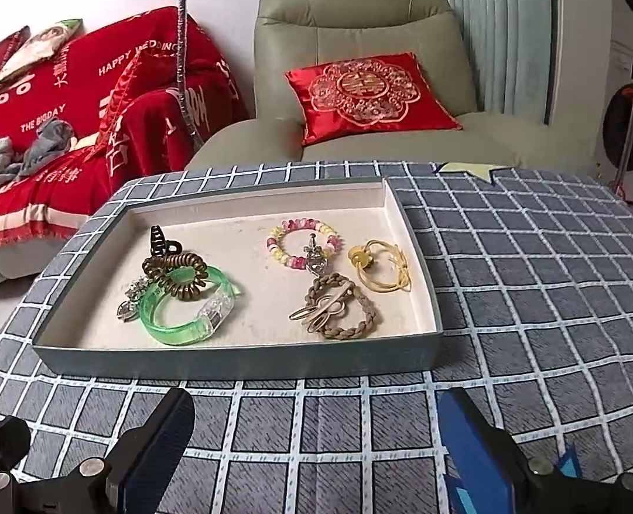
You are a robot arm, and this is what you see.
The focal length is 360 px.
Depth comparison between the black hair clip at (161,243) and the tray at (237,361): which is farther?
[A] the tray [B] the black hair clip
[B]
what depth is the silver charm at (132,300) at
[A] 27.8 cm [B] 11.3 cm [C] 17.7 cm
[A]
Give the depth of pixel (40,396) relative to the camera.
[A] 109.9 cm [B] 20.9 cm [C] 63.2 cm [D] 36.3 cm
[B]
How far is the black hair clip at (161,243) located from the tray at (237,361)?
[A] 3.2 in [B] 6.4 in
[B]
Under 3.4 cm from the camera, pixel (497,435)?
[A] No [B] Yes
[A]
